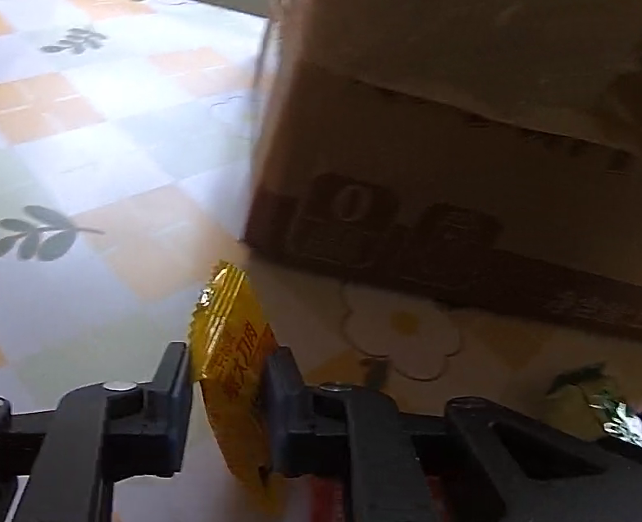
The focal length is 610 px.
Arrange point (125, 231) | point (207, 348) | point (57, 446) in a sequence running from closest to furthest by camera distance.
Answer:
point (57, 446), point (207, 348), point (125, 231)

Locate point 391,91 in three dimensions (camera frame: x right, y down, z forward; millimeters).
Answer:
(24, -55, 195)

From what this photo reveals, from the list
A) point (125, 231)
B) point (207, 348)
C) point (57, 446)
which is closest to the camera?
point (57, 446)

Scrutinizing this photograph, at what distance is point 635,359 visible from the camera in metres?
0.285

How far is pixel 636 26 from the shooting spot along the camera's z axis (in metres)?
0.174

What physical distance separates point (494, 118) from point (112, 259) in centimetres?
15.0

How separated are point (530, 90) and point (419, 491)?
155mm

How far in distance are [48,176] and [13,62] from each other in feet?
0.348

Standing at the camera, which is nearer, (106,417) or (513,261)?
(106,417)

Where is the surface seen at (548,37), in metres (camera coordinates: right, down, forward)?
(0.075, -0.069, 0.178)

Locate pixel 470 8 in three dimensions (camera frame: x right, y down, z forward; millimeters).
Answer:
(48, -76, 173)

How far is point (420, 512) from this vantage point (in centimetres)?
6.9

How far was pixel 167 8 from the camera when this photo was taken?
1.338 feet

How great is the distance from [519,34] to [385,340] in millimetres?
127

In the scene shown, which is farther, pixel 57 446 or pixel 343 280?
pixel 343 280

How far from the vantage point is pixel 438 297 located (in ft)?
0.872

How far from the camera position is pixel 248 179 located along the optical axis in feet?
0.948

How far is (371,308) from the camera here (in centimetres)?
25.5

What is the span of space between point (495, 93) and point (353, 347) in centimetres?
10.8

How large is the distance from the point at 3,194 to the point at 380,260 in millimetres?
160

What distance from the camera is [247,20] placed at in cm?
42.8

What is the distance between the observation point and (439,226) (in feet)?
0.774

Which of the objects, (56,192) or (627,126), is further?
(56,192)
